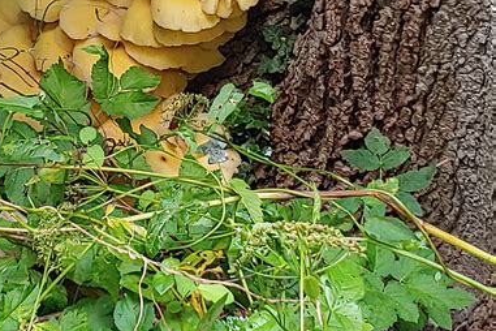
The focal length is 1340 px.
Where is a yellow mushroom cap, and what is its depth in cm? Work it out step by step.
Position in the image: (176, 57)
Edge pixels: (128, 54), (223, 60)
Apparent span = √((223 - 128)² + (60 - 54)²) = 95 px
True span ≈ 13.0 cm
Depth = focal length · true span / apparent span = 1340 · 13.0 / 95 = 183.4 cm
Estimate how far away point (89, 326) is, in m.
1.36
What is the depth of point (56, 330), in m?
1.32
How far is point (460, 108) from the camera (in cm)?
167.9
